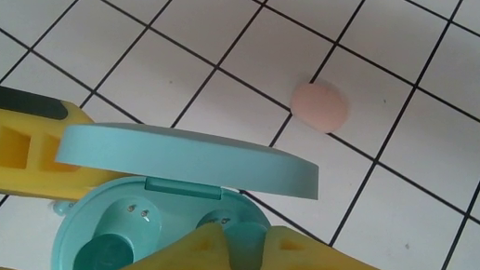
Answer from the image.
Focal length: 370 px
Am I right that the pale pink earbud at (319, 107) is wider than 0.1 m?
[A] No
[B] Yes

A

Quick one: the pale pink earbud at (319, 107) or the teal earbud at (240, 239), which is farther out from the camera?
[A] the teal earbud
[B] the pale pink earbud

B

Please compute the straight-line distance between the teal earbud at (240, 239) and the pale pink earbud at (319, 107).
[A] 0.306 m
[B] 0.451 m

A

